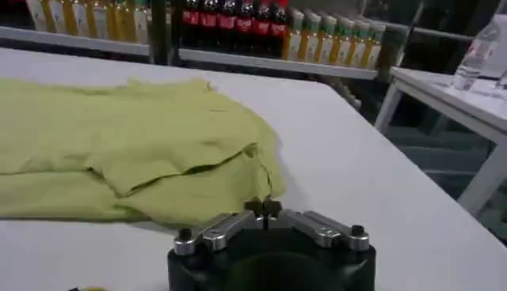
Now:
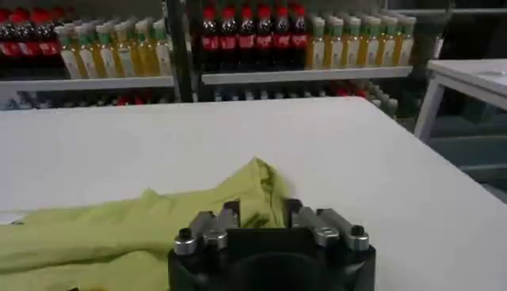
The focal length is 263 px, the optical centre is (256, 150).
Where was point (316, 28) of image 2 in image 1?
[295, 20]
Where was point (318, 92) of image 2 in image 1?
hidden
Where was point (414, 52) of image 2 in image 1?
[380, 59]
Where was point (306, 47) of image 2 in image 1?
[283, 37]
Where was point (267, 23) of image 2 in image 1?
[249, 7]
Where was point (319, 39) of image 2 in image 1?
[297, 32]
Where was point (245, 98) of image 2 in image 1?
hidden
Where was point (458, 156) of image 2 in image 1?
hidden
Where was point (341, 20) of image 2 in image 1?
[319, 17]
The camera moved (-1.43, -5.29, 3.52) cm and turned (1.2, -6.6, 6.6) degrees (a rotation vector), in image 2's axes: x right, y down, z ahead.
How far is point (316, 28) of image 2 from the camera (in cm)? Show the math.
Same point in image 1: (295, 20)
Lens distortion: small
Without the rotation = (295, 20) rotated by (-1.2, 6.6, -6.6) degrees = (311, 19)
Parallax in y = 19 - 28 = -9 px, too small to triangulate
Depth by eye ≈ 102.6 cm
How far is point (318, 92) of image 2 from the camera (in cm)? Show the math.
Same point in image 1: hidden, so can't triangulate
Depth by eye ≈ 128.7 cm
